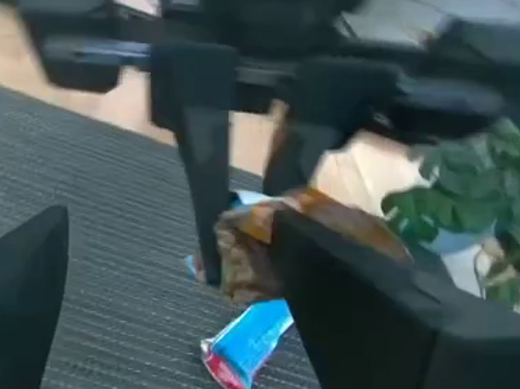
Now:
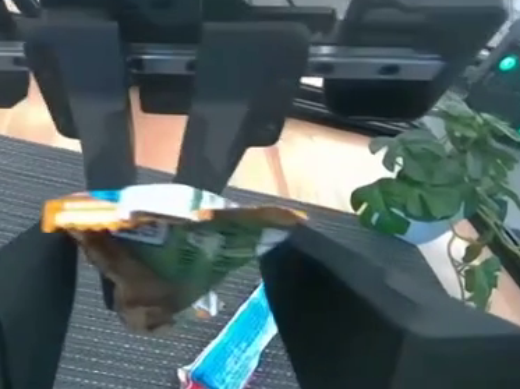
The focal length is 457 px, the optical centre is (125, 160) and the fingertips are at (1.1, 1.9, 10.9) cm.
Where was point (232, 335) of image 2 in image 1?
[253, 318]
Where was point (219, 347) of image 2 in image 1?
[240, 327]
